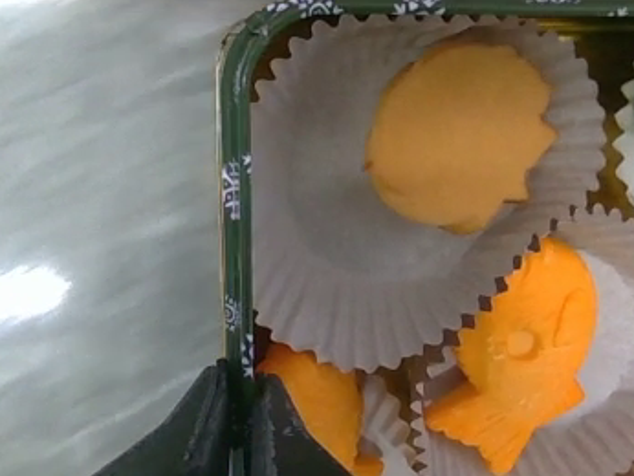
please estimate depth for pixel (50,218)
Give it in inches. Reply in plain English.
From where the picture was taken, pixel (50,218) is about 6.6in away.
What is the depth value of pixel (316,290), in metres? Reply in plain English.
The z-distance from the camera to pixel (316,290) is 0.154m.
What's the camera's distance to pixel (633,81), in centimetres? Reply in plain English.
Pixel (633,81) sits 16.3cm from the camera.
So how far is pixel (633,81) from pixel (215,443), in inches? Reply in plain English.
Taking depth into account, pixel (633,81) and pixel (215,443) are 4.7in apart.
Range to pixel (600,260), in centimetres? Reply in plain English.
The estimated depth of pixel (600,260) from the camera is 17.7cm.
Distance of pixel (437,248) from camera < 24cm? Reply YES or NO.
YES
